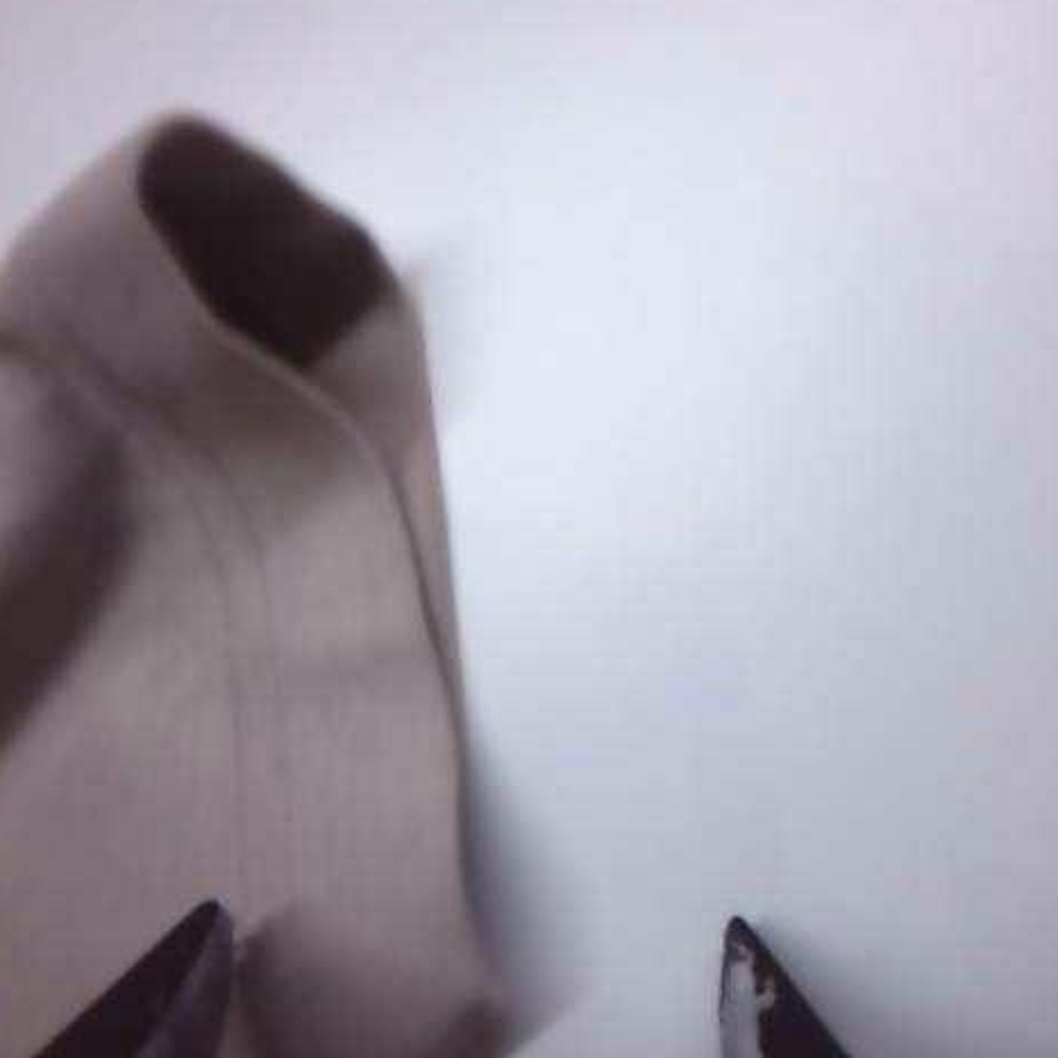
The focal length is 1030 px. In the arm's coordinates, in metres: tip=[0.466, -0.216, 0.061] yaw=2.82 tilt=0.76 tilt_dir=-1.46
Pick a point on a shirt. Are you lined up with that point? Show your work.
Shirt: pixel (171, 650)
Spot straight below the gripper: (551, 871)
Error right in the picture ≈ -0.046 m
Error up in the picture ≈ 0.022 m
Picture right, in the arm's axes = (cos(yaw), sin(yaw)) = (cos(2.82), sin(2.82)) = (-0.949, 0.316)
Picture up, in the arm's axes = (-sin(yaw), cos(yaw)) = (-0.316, -0.949)
Move = error right · picture right + error up · picture up = -0.046 · (-0.949, 0.316) + 0.022 · (-0.316, -0.949) = (0.037, -0.035) m
New position = tip + move = (0.466, -0.216) + (0.037, -0.035) = (0.503, -0.251) m
Length of the move = √(0.037² + (-0.035)²) = 0.051 m
Lined up (within 0.02 m)? 0.051 ≥ 0.02, so no
